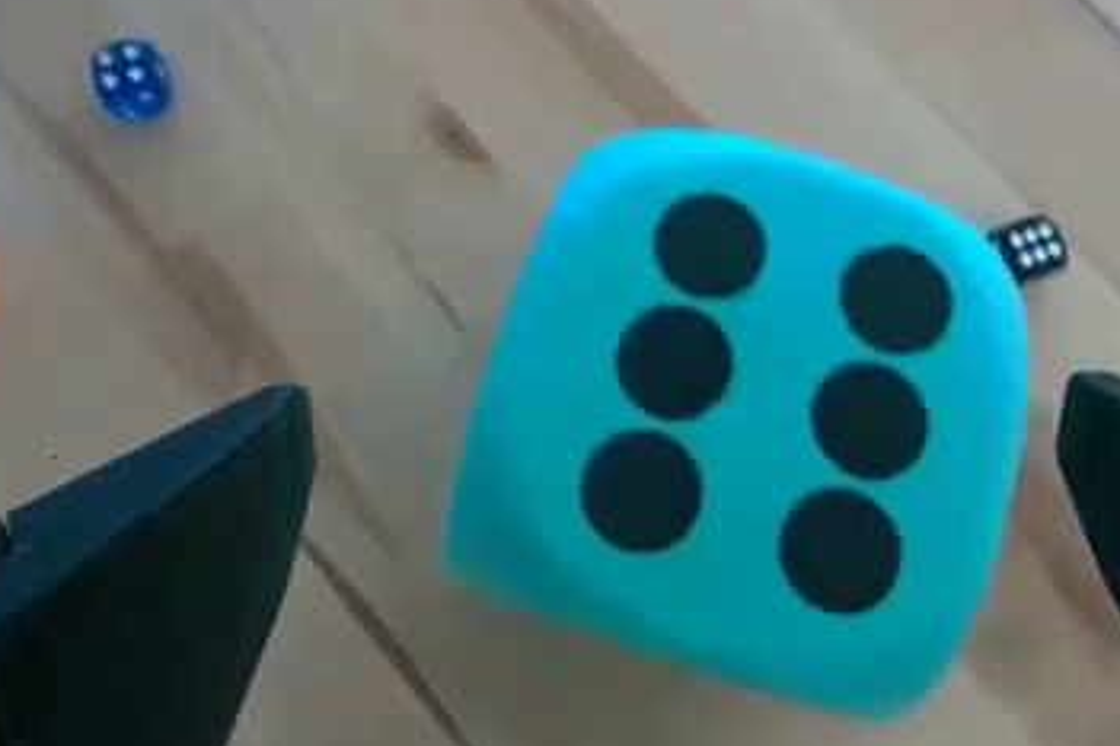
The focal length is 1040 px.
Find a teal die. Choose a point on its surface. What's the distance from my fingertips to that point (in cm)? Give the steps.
Where the fingertips would meet: at (715, 440), depth ≈ 10.9 cm
Teal die: at (738, 419), depth ≈ 14.9 cm
Ahead = object depth − fingertip depth = 14.9 − 10.9 = 4.0 cm
Right of the fingertips ≈ 0.7 cm
Down from the fingertips ≈ 0.4 cm
Straight-line distance = √(ahead² + right² + down²) = √(4.0² + 0.7² + 0.4²) = 4.1 cm
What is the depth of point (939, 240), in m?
0.159
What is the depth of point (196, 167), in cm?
24.4
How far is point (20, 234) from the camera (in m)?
0.237
